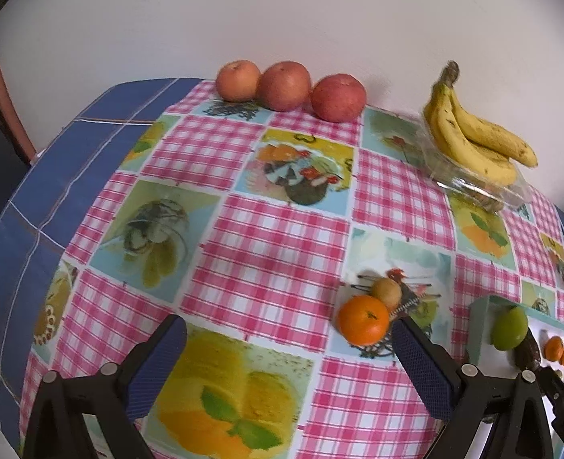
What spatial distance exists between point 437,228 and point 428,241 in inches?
0.90

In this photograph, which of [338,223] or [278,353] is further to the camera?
[338,223]

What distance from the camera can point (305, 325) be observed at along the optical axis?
0.183 metres

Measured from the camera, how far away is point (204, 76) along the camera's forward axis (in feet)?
1.302

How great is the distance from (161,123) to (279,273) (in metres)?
0.279

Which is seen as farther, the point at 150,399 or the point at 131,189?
the point at 131,189

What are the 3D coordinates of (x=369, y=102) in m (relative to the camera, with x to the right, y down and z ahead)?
(0.148, -0.219, 0.362)

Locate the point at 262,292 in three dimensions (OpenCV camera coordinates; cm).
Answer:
(-1.6, 5.1, 19.6)

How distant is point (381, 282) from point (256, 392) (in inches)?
5.14

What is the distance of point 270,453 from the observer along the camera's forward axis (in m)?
0.126

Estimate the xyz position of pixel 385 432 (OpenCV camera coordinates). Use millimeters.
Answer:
(83, 161, 134)

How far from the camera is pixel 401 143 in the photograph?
0.314 meters

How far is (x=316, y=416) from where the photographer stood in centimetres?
14.5

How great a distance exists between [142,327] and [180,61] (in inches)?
18.57

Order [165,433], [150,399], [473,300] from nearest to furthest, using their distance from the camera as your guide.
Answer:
[150,399]
[165,433]
[473,300]

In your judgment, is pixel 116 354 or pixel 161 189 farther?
pixel 161 189

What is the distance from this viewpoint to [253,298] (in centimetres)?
19.3

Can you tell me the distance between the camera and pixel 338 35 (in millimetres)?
288

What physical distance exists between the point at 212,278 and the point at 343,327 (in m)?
0.113

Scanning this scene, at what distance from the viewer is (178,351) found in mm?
88

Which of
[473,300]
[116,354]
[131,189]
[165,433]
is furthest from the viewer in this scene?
[131,189]

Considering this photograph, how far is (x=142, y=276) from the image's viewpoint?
19.6 cm

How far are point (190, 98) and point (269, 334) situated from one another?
1.261ft
